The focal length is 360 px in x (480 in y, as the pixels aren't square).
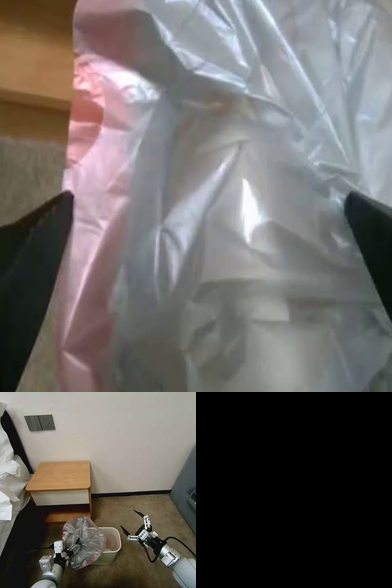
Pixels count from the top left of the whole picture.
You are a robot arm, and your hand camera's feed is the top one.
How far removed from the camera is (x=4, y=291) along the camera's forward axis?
0.275 feet

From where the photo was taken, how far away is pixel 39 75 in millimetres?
401

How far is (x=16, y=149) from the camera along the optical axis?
1.393 feet

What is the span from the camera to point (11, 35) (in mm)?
417

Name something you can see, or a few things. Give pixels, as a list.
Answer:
- film (236, 178)

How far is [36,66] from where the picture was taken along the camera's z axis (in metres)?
0.41

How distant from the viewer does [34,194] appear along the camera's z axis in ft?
1.34

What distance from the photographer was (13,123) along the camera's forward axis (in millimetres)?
415
